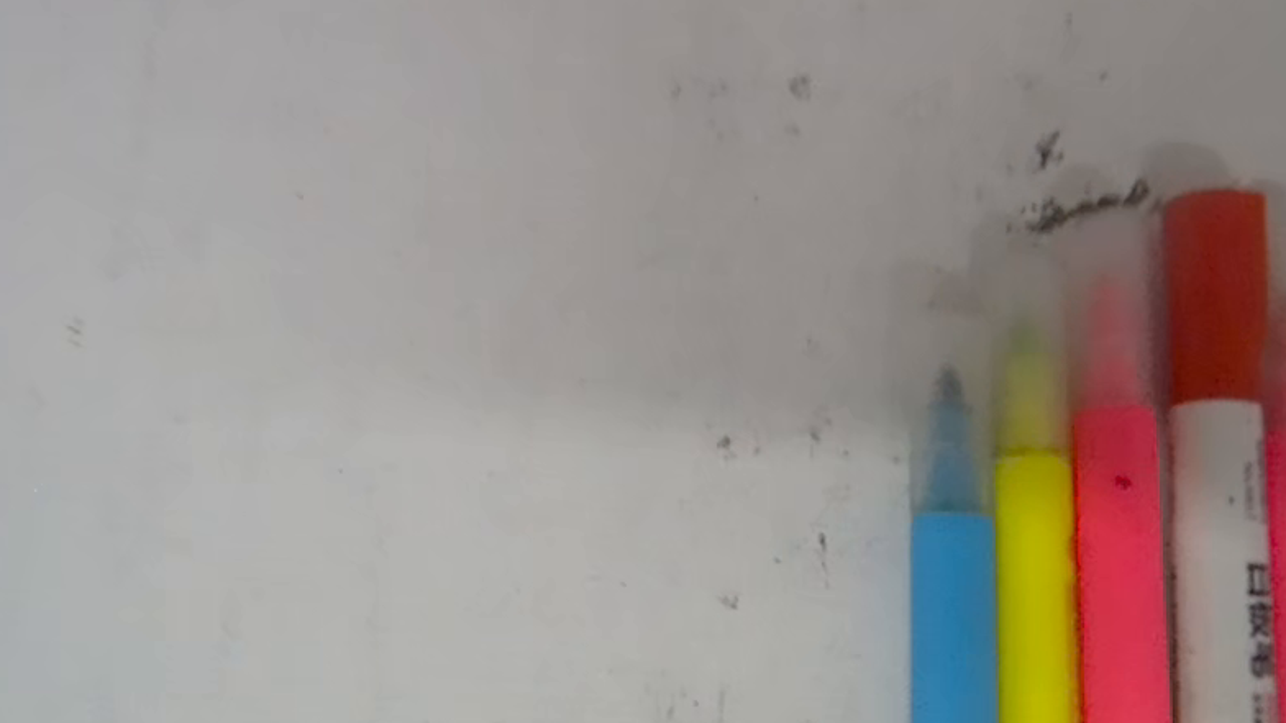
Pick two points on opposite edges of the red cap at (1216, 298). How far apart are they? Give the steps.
Real size ≈ 3.7 cm
Edges: (1212, 189), (1221, 399)
Apparent size = √((1221 - 1212)² + (399 - 189)²) = 210 px
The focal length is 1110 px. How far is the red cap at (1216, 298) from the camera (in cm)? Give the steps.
Distance from the camera = focal length × real size / apparent size = 1110 × 3.7 / 210 = 19.6 cm
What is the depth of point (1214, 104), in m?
0.225
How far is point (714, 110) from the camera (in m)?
0.234
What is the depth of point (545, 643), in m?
0.217
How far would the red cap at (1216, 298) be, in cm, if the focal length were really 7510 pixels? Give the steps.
Distance from the camera = focal length × real size / apparent size = 7510 × 3.7 / 210 = 132.3 cm
